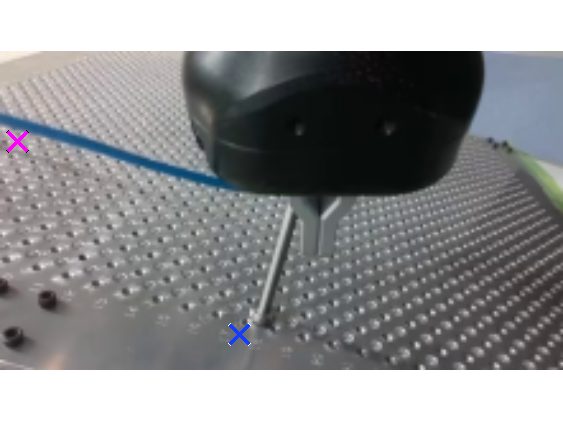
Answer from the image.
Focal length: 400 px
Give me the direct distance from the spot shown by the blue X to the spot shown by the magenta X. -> around 11.9 inches
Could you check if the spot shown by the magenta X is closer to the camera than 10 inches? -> no
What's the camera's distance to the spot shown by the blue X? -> around 10.2 inches
